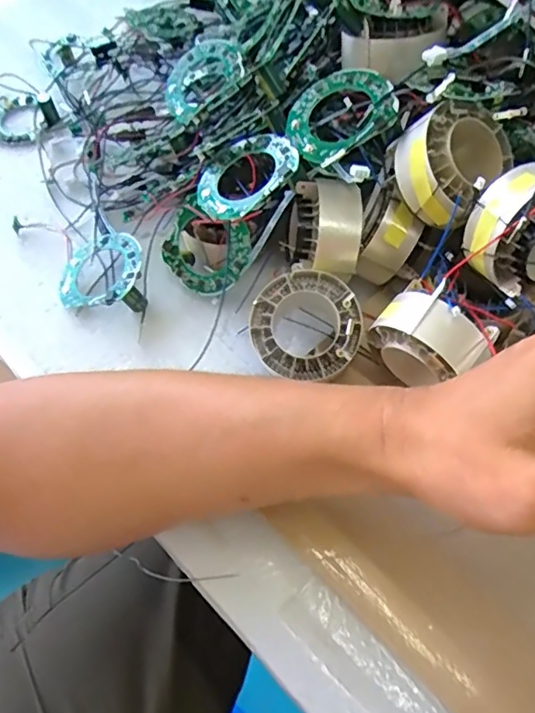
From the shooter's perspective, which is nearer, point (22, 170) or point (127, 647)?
point (127, 647)

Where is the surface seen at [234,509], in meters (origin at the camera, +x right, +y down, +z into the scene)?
(-0.016, 0.076, 0.268)

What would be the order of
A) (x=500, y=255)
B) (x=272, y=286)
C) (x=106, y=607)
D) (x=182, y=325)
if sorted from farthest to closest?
(x=106, y=607) → (x=182, y=325) → (x=272, y=286) → (x=500, y=255)

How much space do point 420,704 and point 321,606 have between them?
0.064 m

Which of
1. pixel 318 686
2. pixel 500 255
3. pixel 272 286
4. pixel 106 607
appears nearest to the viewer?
pixel 318 686

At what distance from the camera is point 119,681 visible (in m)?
0.404

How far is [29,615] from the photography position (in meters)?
0.442

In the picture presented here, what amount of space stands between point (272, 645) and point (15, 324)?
0.271m

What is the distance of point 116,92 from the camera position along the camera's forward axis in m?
0.520

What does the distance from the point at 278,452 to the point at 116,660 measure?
28.1cm

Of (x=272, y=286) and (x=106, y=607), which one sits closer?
(x=272, y=286)

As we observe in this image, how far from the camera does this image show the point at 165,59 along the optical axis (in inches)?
19.97

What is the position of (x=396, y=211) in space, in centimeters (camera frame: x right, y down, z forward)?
(7.9, -8.8, 33.9)

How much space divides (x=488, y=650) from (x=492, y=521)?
0.124 metres

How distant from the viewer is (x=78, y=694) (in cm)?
39.9

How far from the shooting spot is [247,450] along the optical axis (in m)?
0.247

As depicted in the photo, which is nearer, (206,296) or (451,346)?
(451,346)

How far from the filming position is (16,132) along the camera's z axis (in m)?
0.487

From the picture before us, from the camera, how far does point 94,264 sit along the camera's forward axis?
1.318 ft

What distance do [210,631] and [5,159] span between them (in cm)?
44.8

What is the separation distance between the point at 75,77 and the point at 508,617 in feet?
1.774

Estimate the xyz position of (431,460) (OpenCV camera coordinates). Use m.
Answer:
(0.064, 0.041, 0.211)

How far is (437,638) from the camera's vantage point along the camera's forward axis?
270 mm
